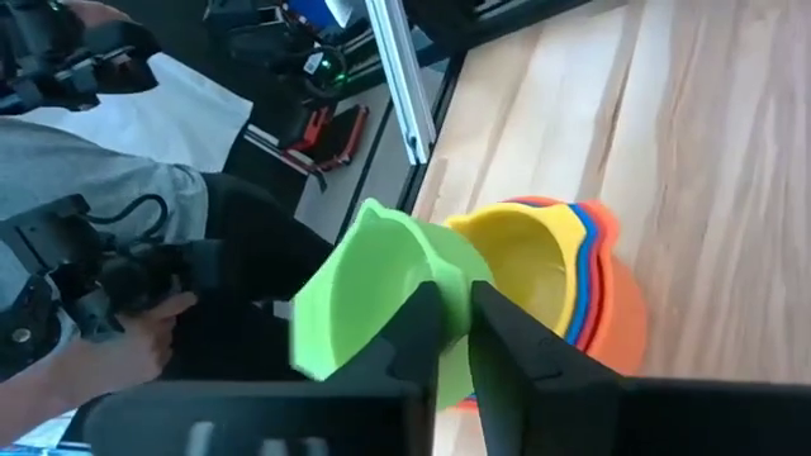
lateral correction for the green cup near (398, 252): Left: 15 millimetres.
the yellow cup near (527, 238) left-right relation to gripper: Right.
gripper-frame vertical shift to the green cup near (398, 252): Up: 4 millimetres.
the green cup near (398, 252) z distance from camera: 130 millimetres.
